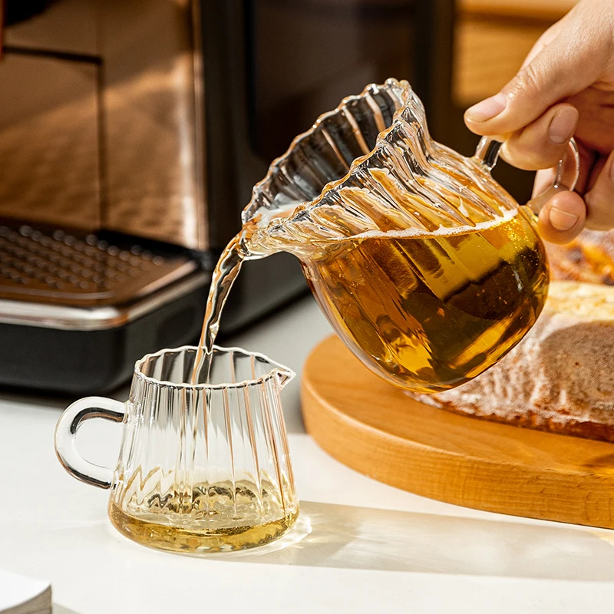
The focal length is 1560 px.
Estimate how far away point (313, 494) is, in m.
0.658
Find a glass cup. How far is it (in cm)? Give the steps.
Pixel: (193, 452)
Opposite edges: (55, 431), (290, 468)
Size in pixels = sqrt((290 - 55)^2 + (468 - 431)^2) = 238 px
Real size ≈ 9.3 cm
Depth = focal length * real size / size in pixels = 1560 * 9.3 / 238 = 61.0 cm
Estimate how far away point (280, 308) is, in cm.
88.9
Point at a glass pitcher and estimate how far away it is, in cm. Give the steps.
Pixel: (403, 240)
Opposite edges: (299, 136), (511, 346)
Size in pixels = sqrt((511 - 299)^2 + (346 - 136)^2) = 298 px
Real size ≈ 11.5 cm
Depth = focal length * real size / size in pixels = 1560 * 11.5 / 298 = 60.2 cm
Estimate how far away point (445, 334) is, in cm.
59.8
